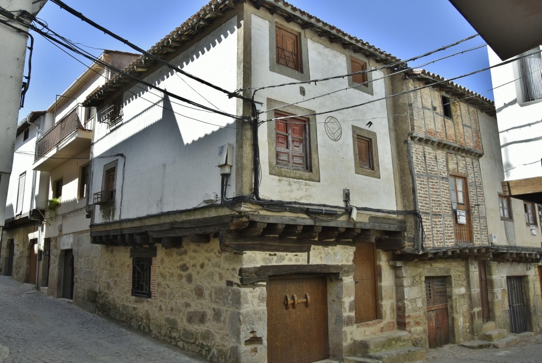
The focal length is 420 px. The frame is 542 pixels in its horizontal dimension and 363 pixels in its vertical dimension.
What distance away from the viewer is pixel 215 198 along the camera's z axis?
25.3 ft

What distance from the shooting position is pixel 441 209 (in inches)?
431

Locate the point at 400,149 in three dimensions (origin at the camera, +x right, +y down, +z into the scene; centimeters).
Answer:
(333, -83, 1070)

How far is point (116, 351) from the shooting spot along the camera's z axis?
325 inches

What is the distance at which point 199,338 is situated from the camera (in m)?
8.07

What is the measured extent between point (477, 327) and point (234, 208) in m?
8.56

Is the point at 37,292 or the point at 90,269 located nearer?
the point at 90,269

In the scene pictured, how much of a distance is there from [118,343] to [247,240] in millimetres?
3894

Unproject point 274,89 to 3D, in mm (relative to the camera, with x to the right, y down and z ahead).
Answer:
(78, -1819, 8250)

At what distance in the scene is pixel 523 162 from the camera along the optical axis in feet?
20.9

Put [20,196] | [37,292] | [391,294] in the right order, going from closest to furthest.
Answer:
[391,294]
[37,292]
[20,196]

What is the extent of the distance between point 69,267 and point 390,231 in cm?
1042

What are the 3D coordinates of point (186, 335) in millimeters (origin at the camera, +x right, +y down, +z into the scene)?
(-1714, 3097, 8430)

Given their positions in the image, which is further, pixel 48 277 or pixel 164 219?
pixel 48 277

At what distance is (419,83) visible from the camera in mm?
11398

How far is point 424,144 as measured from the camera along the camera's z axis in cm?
1105

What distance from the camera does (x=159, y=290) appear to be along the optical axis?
9.45 m

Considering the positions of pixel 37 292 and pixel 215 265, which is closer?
pixel 215 265

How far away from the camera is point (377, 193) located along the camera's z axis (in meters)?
9.80

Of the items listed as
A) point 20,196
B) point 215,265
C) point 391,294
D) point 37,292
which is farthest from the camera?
point 20,196

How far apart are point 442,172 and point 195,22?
7.48 meters

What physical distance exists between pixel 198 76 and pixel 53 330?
6.59 meters

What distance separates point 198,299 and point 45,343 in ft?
10.7
